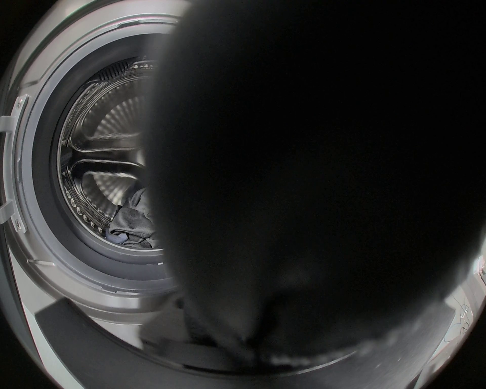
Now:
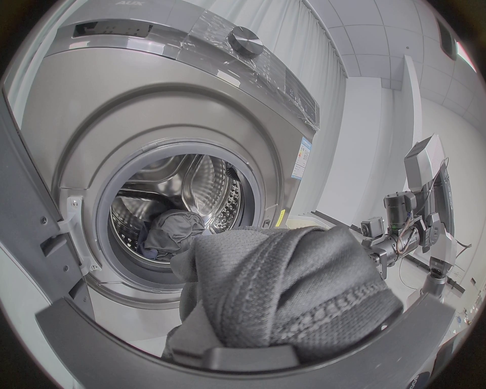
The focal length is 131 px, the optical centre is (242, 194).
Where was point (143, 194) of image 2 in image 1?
[119, 169]
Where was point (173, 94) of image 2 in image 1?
out of view
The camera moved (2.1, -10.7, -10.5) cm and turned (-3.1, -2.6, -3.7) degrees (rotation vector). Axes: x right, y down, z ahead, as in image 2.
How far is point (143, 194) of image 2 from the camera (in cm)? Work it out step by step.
In image 1: (119, 169)
Lens distortion: too large to triangulate
Depth ≈ 39.1 cm
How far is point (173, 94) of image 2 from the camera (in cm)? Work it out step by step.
In image 1: out of view, so can't triangulate
Depth ≈ 12.5 cm
